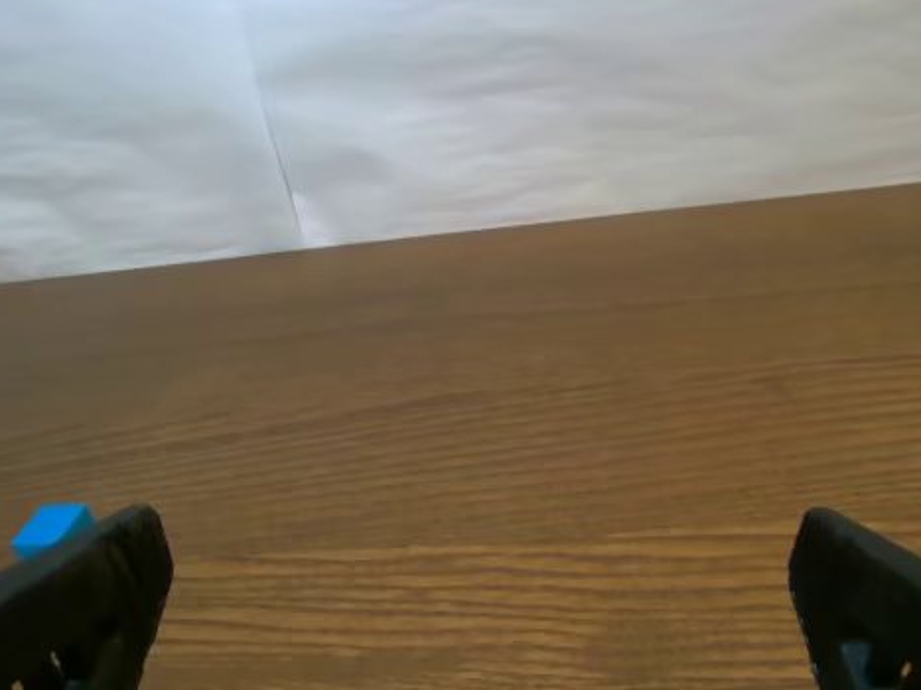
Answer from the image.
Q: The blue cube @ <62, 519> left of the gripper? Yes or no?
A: yes
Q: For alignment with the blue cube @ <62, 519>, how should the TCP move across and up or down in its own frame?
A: left: 8.7 in / down: 6.5 in
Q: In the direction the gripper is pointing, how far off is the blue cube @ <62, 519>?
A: 6.8 in
